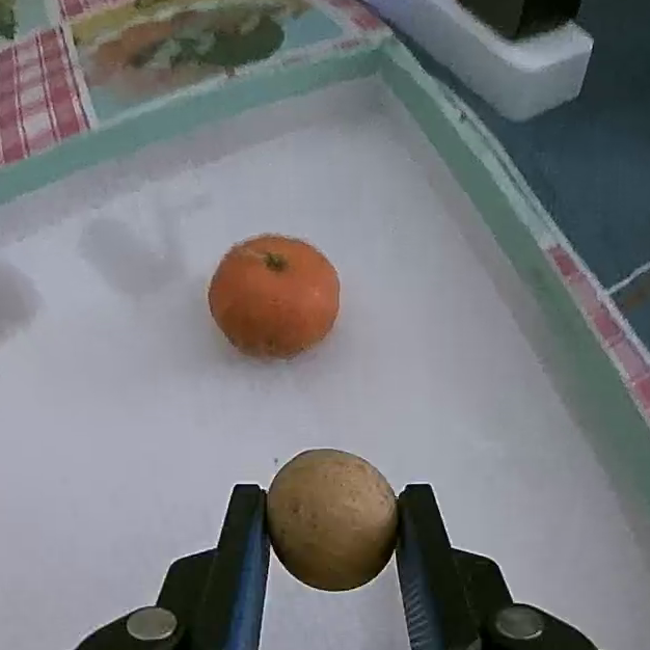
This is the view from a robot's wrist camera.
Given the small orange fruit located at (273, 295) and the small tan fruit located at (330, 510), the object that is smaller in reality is the small tan fruit.
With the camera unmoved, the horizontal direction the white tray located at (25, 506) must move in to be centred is right.
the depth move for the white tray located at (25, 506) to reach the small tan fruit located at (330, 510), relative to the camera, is closer
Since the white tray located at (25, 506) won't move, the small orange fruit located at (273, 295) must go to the left in the image to meet it.
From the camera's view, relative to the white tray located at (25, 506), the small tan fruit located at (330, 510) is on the right.
